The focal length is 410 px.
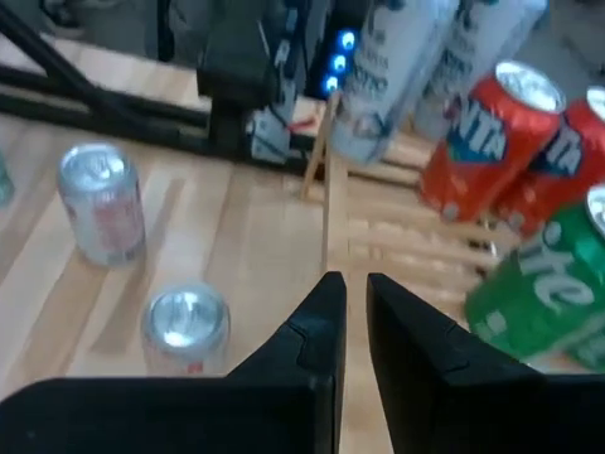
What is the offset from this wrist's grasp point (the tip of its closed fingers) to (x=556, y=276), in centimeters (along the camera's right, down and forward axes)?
(11.9, 0.9, 10.2)

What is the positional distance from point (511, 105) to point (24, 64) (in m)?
0.64

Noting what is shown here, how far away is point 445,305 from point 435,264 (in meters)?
0.04

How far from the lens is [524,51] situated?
3084 millimetres

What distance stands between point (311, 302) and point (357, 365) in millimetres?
186

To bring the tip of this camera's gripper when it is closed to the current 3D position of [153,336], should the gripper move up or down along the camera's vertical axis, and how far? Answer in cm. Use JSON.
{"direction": "down", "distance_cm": 5.8}

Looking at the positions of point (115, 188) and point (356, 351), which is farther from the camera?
point (115, 188)

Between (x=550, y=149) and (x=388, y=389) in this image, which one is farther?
(x=550, y=149)

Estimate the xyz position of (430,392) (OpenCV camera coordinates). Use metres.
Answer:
(0.019, 0.025, 0.061)

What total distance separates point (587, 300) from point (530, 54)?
355.0 cm

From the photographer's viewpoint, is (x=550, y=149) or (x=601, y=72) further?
(x=601, y=72)

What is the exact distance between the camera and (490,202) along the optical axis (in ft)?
1.08

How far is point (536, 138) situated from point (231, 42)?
331 mm

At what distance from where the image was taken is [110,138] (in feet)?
1.79

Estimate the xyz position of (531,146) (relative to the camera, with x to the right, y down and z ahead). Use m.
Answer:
(0.160, -0.056, 0.277)

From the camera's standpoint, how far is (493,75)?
0.28 metres

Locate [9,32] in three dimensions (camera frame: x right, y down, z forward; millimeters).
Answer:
(-308, -205, 443)

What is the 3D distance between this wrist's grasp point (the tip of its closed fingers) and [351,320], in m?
0.17

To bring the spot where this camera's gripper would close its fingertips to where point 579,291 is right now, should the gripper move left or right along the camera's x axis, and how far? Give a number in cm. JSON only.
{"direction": "right", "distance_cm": 12.7}

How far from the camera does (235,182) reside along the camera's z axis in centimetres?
55.1

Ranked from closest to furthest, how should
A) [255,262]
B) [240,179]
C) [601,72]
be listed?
[255,262] < [240,179] < [601,72]

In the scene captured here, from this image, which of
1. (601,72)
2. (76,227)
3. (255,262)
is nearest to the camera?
(76,227)

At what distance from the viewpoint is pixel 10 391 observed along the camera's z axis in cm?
35.2

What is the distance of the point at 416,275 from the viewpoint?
1.010ft

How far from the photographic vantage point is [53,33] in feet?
6.39

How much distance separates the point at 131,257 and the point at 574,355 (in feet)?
1.34

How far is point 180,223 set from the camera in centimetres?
49.1
